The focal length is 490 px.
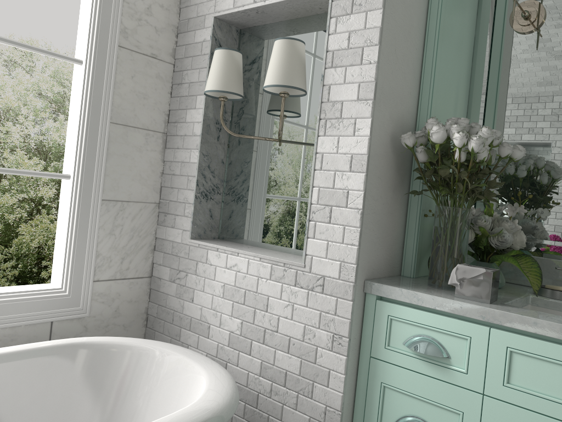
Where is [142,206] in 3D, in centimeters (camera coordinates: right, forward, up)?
(-70, 246, -8)

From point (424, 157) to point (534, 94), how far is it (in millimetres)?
749

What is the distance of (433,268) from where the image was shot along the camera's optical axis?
181cm

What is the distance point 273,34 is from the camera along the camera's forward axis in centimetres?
236

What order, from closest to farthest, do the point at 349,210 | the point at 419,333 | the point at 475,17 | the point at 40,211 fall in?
the point at 419,333 < the point at 349,210 < the point at 475,17 < the point at 40,211

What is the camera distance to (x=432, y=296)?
1645 millimetres

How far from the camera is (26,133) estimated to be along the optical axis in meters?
6.86

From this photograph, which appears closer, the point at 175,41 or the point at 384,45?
the point at 384,45

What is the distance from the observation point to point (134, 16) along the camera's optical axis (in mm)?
2351

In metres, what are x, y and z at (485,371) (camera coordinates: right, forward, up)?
(0.65, 1.53, -0.57)

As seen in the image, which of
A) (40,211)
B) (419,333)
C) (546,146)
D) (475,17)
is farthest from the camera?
(40,211)

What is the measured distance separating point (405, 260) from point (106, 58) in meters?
1.62

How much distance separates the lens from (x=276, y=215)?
2261mm

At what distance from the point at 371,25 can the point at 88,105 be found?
129 cm

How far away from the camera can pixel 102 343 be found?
1.97 m

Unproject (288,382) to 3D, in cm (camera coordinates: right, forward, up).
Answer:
(3, 192, -76)

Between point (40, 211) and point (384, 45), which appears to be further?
point (40, 211)

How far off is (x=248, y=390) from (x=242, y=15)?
1694mm

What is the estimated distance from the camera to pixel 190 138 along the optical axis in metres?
2.42

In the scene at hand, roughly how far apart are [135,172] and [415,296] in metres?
1.47

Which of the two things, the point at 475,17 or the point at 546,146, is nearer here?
the point at 546,146

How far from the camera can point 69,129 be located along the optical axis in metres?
2.24

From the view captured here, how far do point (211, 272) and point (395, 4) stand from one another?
4.53 ft
